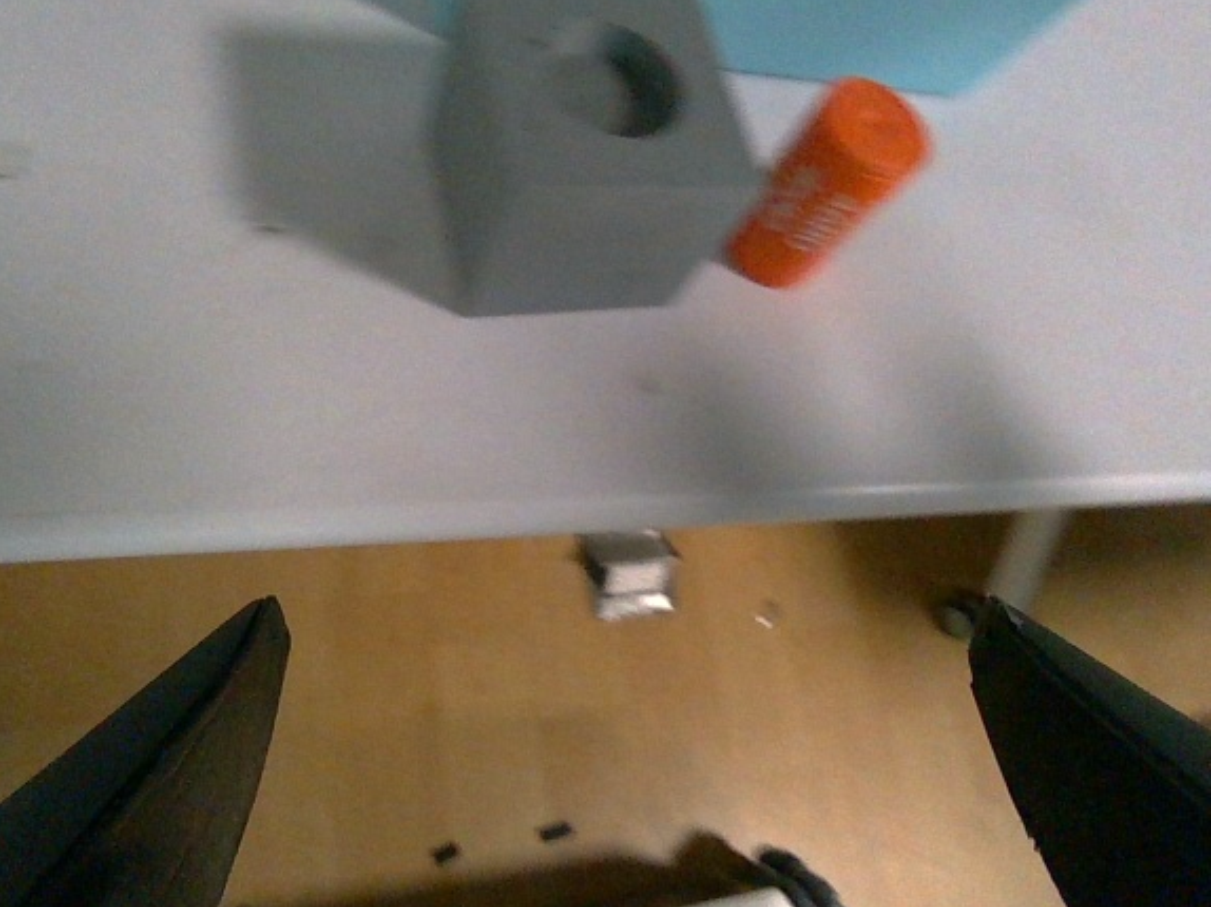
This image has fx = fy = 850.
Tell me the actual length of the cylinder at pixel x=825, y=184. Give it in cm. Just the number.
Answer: 8.7
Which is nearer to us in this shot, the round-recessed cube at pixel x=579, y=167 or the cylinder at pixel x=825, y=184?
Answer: round-recessed cube
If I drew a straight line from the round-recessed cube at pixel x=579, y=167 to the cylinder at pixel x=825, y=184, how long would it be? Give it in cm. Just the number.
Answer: 10.7
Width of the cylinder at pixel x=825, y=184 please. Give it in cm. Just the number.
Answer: 4.0
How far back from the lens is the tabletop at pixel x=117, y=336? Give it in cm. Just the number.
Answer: 28.1
